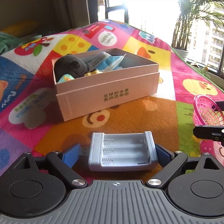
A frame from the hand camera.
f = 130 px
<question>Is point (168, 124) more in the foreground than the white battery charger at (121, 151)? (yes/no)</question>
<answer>no</answer>
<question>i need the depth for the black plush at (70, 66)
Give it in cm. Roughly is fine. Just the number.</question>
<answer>25</answer>
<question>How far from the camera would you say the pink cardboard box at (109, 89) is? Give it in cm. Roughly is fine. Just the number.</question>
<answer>21</answer>
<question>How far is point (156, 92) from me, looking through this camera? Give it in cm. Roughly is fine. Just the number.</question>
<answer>28</answer>
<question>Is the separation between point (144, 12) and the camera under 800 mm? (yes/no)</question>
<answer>no</answer>
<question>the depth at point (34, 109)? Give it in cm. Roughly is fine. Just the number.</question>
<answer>25</answer>
